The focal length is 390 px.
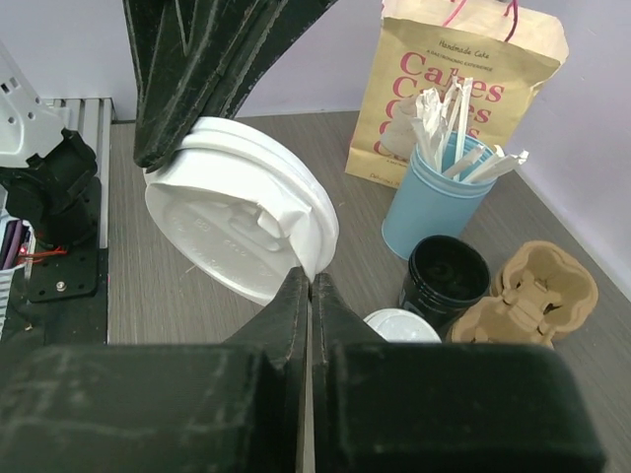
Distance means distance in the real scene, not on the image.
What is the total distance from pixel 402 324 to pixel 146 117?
0.31m

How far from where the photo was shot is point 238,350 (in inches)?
1.38

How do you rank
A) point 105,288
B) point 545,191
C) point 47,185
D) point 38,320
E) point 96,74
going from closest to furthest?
point 47,185 → point 38,320 → point 105,288 → point 96,74 → point 545,191

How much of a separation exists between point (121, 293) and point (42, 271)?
0.09 m

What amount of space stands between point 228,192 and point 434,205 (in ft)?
1.28

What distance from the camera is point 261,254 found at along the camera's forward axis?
15.4 centimetres

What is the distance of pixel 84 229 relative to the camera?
472 mm

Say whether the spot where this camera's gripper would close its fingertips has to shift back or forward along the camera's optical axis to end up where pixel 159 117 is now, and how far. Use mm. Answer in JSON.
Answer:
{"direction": "back", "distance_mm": 30}

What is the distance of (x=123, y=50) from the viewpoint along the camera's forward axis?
630 millimetres

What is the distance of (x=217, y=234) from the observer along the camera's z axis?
156 millimetres

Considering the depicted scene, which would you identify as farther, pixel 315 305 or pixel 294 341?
pixel 315 305

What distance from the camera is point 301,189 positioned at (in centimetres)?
11.7

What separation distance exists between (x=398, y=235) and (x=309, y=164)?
211 millimetres

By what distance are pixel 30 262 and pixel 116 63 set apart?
37.3cm

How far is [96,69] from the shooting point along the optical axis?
64.1 centimetres

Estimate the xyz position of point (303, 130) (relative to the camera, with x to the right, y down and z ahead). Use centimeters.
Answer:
(-2.6, -19.5, 71.2)

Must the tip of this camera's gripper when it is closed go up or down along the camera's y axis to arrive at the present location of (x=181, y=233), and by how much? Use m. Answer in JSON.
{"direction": "up", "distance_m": 0.019}

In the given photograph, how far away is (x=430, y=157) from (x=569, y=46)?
414 mm

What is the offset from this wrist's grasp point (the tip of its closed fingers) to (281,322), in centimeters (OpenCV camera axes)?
(-0.6, 0.3, -5.6)

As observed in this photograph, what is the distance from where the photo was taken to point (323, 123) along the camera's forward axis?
0.73m

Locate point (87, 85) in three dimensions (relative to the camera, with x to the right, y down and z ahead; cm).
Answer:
(-39.5, -26.0, 65.7)

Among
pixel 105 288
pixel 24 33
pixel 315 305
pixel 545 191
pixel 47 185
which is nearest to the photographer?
pixel 315 305

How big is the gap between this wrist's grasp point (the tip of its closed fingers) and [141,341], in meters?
0.35

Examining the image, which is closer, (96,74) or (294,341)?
(294,341)

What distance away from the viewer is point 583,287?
467mm

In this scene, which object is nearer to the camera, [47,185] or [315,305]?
[315,305]

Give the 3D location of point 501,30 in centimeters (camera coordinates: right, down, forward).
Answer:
(21.3, -23.8, 44.1)
